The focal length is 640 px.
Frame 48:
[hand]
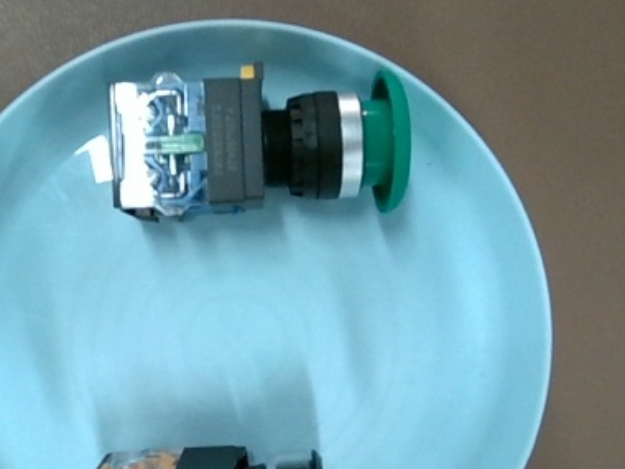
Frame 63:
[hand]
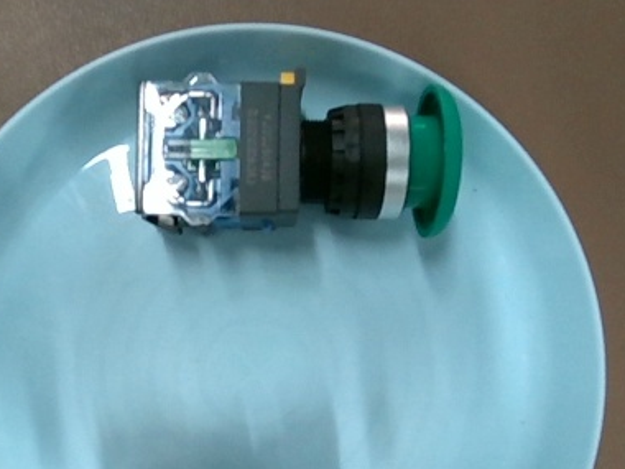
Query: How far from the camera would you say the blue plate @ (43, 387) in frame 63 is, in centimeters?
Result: About 16.9 centimeters
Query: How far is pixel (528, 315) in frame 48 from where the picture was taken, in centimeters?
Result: About 19.6 centimeters
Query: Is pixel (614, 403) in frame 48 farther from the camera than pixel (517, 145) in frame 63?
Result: Yep
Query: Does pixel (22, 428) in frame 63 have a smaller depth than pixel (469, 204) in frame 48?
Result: Yep
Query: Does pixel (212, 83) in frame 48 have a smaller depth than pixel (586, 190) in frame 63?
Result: Yep
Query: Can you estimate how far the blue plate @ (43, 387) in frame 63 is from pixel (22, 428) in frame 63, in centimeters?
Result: About 1.3 centimeters
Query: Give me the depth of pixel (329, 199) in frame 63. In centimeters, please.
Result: About 16.3 centimeters
